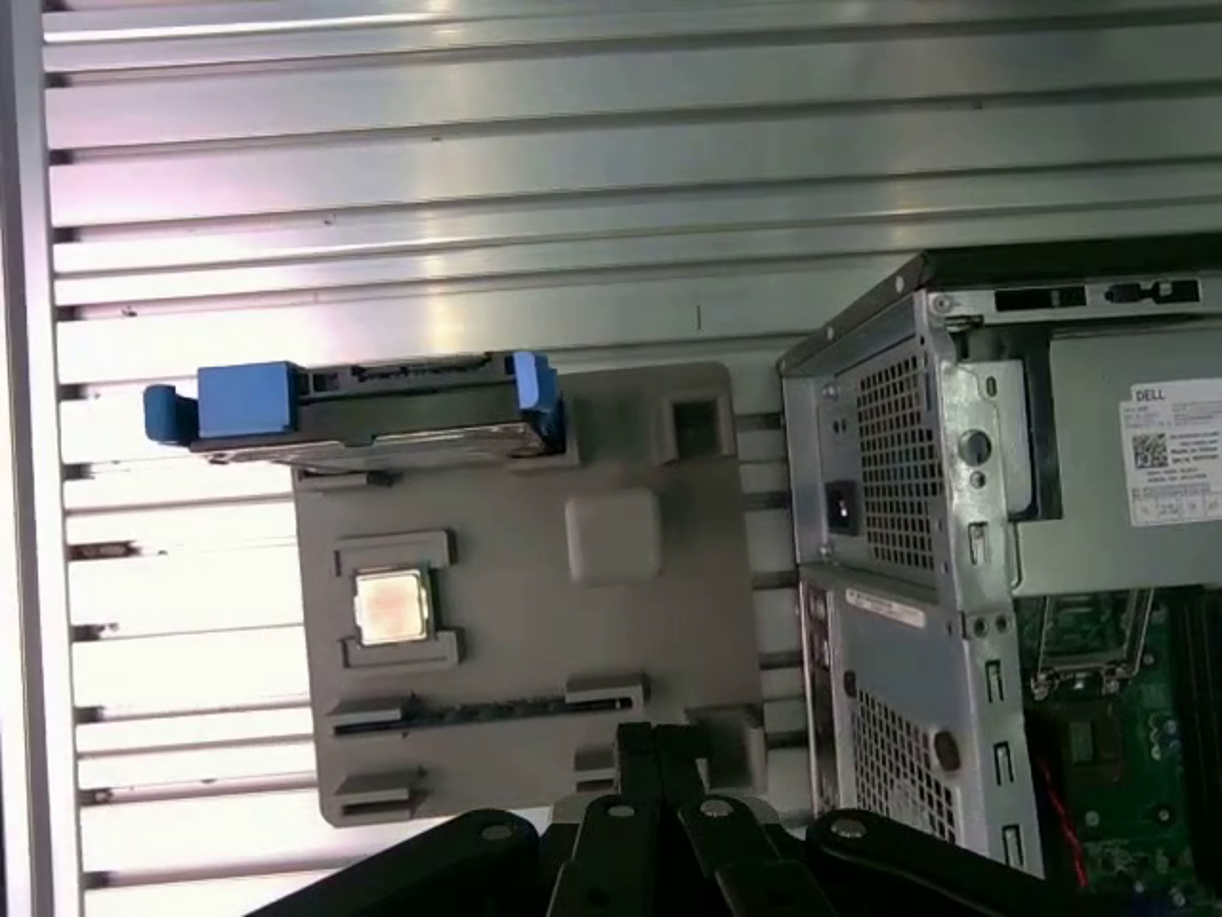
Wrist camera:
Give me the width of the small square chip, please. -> 3.5 centimeters
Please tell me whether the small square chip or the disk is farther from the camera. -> The small square chip
